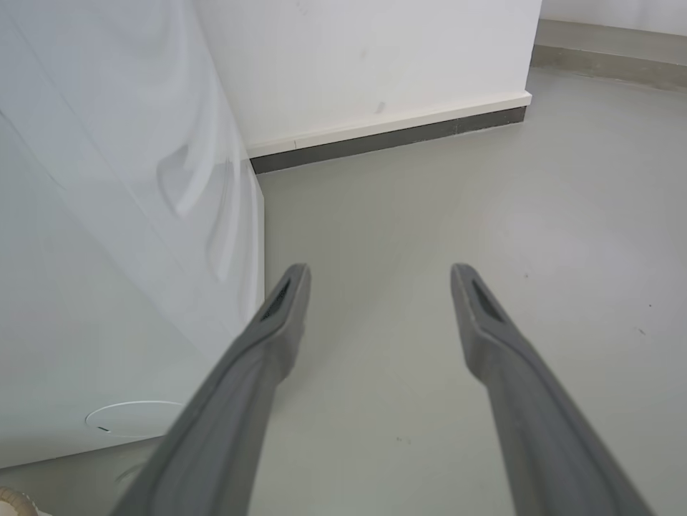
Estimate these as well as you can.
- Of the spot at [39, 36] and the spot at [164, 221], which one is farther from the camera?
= spot at [164, 221]
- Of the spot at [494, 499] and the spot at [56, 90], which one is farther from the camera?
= spot at [494, 499]
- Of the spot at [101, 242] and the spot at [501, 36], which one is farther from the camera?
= spot at [501, 36]
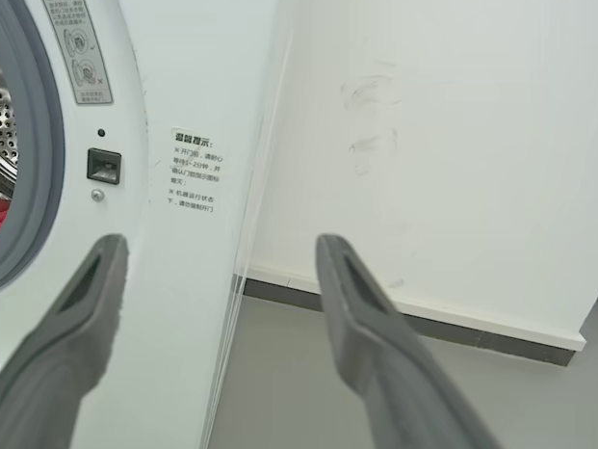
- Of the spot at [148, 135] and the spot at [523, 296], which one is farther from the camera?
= spot at [523, 296]
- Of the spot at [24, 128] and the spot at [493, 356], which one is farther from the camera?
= spot at [493, 356]
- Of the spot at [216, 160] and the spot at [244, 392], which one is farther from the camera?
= spot at [244, 392]
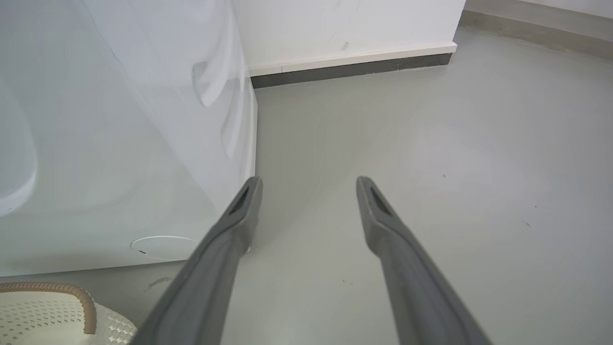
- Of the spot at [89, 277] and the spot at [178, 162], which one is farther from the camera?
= spot at [89, 277]
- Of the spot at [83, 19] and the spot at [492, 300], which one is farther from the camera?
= spot at [492, 300]
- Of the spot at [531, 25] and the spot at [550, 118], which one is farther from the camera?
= spot at [531, 25]
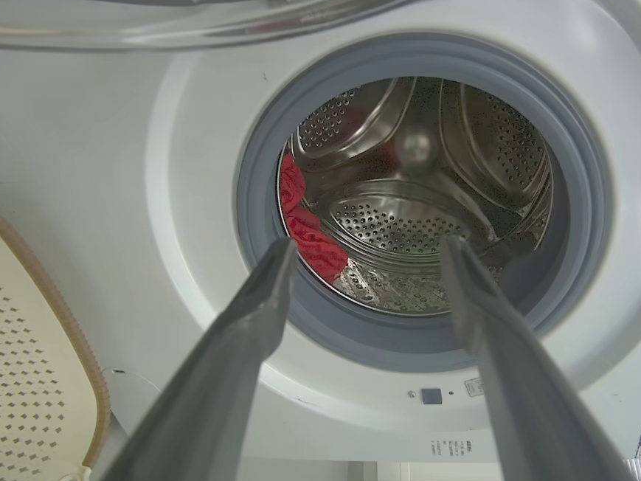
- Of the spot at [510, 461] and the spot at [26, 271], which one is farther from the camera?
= spot at [26, 271]
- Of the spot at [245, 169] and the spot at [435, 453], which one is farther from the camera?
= spot at [435, 453]
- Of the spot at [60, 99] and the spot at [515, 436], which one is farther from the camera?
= spot at [60, 99]
